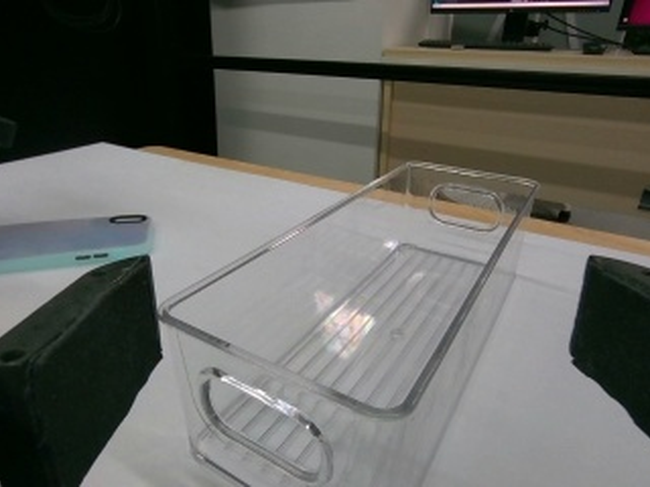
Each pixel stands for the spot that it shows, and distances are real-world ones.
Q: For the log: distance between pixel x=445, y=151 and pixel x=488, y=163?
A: about 0.14 m
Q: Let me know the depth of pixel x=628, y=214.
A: about 1.25 m
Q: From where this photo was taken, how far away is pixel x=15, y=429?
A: about 0.06 m
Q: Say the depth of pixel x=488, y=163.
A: about 1.40 m
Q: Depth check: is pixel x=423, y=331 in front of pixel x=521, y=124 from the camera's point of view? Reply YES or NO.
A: YES
